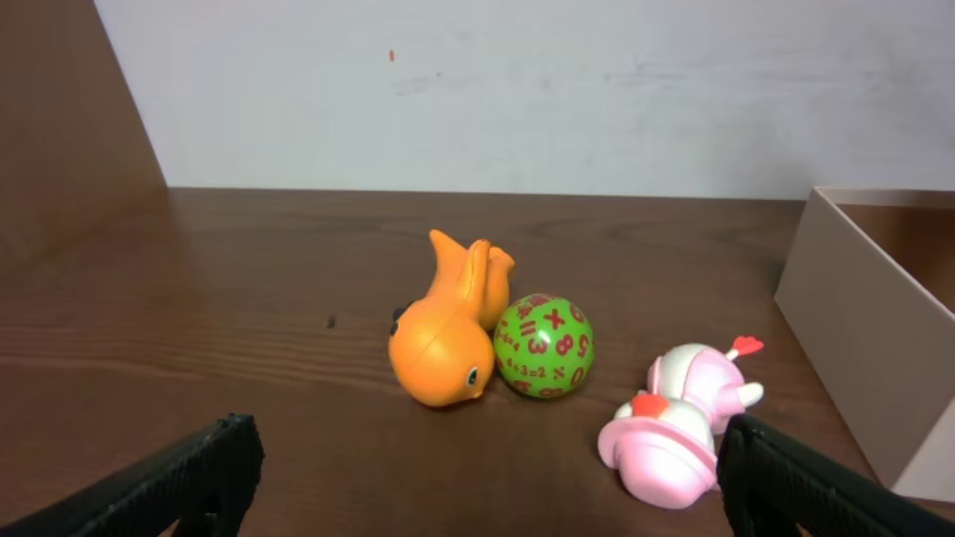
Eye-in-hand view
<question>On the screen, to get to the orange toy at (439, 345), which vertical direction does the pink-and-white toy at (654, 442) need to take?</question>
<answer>up</answer>
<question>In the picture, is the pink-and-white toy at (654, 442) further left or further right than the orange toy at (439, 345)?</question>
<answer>right</answer>
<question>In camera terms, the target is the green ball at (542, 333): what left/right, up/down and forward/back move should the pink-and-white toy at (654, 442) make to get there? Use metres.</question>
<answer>0.051 meters to the left, 0.049 meters up, 0.051 meters forward</answer>
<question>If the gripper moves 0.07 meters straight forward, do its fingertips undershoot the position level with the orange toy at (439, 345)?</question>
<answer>yep</answer>
